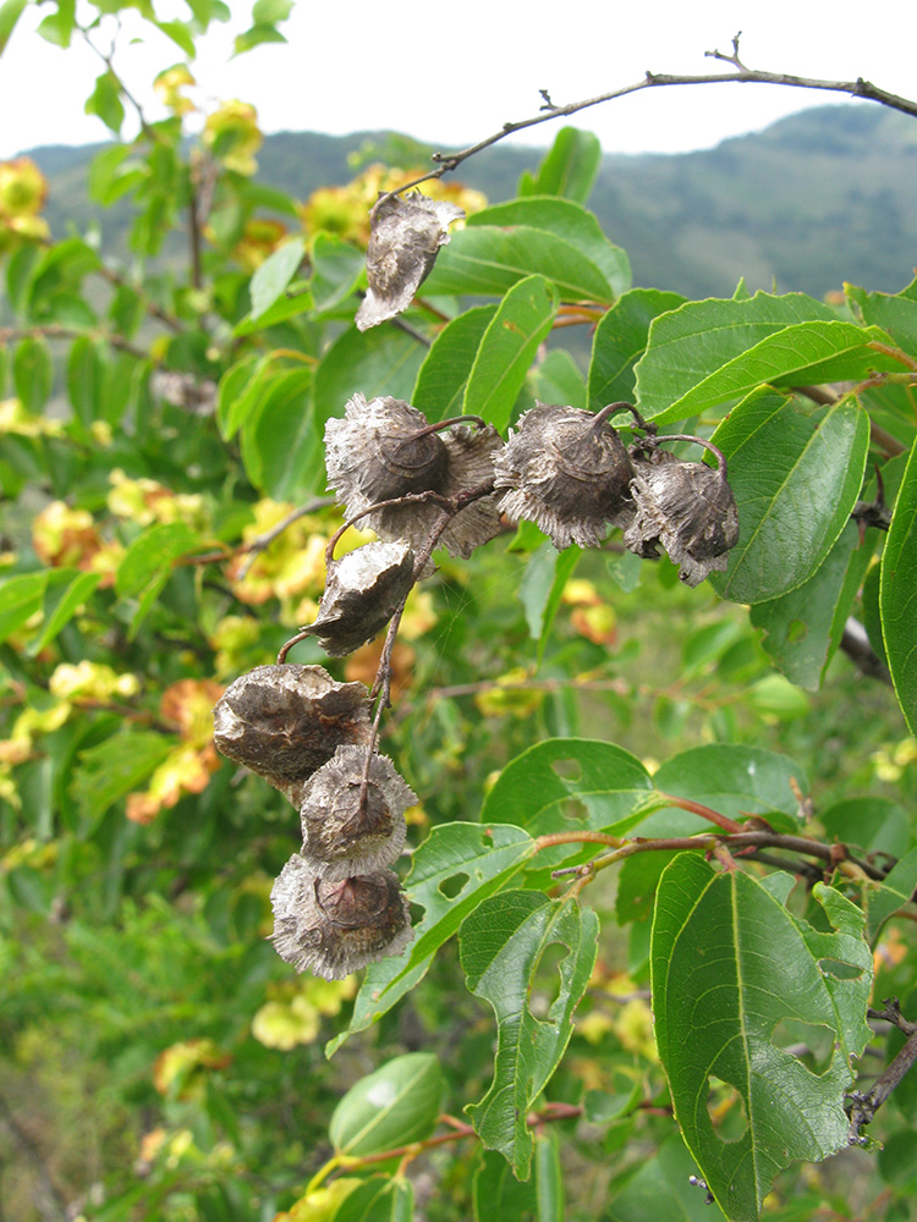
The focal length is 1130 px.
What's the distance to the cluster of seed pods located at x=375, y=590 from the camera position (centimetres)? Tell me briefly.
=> About 14.8 cm from the camera.
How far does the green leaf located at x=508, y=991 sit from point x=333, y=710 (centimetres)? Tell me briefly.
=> Looks like 5.5 cm.
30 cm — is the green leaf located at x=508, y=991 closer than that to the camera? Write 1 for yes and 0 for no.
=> 1
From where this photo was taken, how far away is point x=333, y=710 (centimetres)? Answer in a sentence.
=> The camera is 15.5 cm from point x=333, y=710.
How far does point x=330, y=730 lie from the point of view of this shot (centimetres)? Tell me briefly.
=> Close to 15.7 cm.
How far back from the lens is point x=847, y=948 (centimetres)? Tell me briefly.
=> Roughly 17.0 cm.
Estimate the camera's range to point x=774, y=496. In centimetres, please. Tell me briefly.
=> 17.4 cm from the camera.
